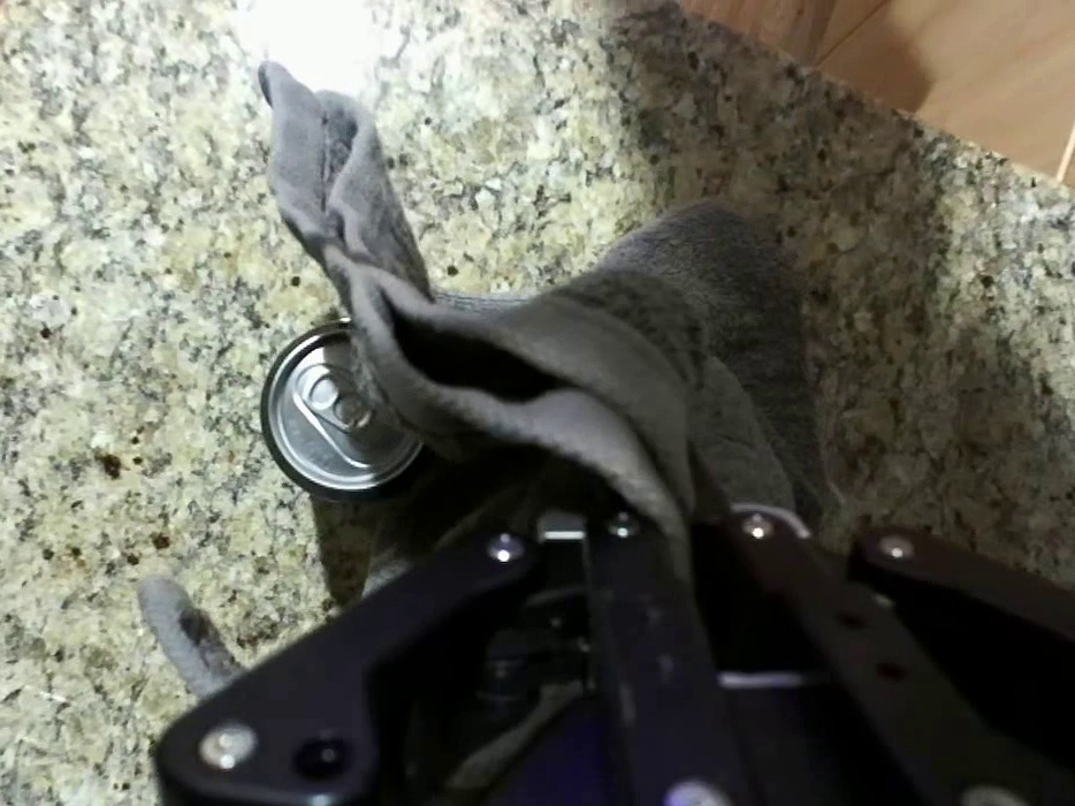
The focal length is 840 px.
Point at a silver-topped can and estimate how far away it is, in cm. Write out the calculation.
Pixel: (344, 450)
Edge pixels: (285, 348), (375, 497)
Size in pixels = sqrt((375 - 285)^2 + (497 - 348)^2) = 174 px
Physical size ≈ 5.9 cm
Distance from the camera = focal length * physical size / size in pixels = 840 * 5.9 / 174 = 28.5 cm
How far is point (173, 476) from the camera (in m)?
0.391
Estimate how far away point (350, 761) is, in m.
0.086
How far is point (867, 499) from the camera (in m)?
0.430
